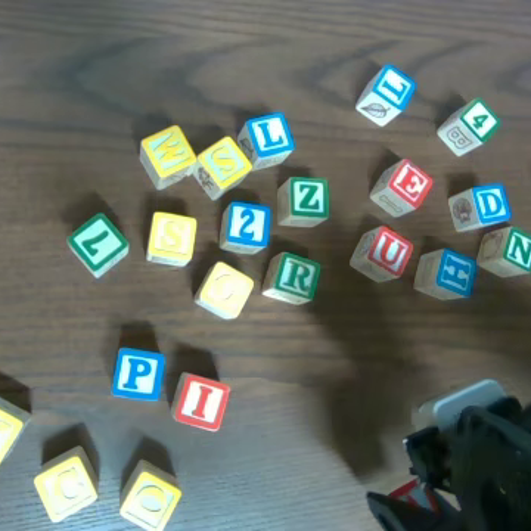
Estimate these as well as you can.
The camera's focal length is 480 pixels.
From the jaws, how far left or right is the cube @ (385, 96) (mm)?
Looks like 134mm to the right.
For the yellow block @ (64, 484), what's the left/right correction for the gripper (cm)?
My estimate is 9.3cm to the left.
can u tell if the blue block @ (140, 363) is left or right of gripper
Hmm, left.
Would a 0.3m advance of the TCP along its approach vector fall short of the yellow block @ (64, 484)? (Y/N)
N
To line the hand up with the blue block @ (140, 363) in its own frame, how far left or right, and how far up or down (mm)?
The gripper should go 49mm to the left and 122mm down.
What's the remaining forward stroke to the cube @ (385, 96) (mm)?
Around 330mm to go.
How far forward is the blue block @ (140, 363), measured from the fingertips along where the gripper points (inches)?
Close to 7.1in.
